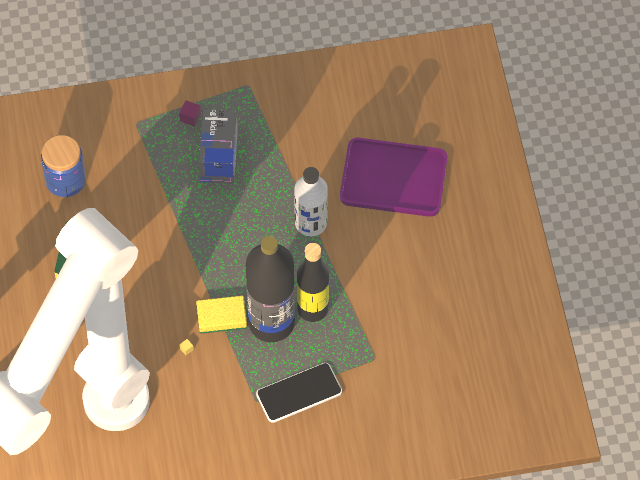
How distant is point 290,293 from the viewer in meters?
4.709

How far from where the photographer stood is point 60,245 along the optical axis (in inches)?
167.42

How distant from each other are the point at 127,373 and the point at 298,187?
20.00 inches

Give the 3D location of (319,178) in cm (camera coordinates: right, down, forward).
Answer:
(-0.1, -11.6, 482.8)

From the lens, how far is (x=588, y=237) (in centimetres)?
592.3

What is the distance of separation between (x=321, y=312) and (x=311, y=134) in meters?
0.412

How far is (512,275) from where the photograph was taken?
491.2 centimetres

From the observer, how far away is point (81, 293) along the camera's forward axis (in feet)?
13.796

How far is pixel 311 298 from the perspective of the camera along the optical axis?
15.670 ft

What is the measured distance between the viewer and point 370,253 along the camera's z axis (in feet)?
16.187

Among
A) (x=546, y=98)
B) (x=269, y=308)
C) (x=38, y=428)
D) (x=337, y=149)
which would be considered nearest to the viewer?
(x=38, y=428)

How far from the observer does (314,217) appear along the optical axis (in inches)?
192.33

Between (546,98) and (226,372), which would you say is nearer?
(226,372)

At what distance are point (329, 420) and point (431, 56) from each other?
2.718ft

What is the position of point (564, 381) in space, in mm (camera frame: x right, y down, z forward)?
(458, 265, 4805)

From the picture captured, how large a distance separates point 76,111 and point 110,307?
80.5 cm

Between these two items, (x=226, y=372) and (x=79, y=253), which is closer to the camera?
(x=79, y=253)
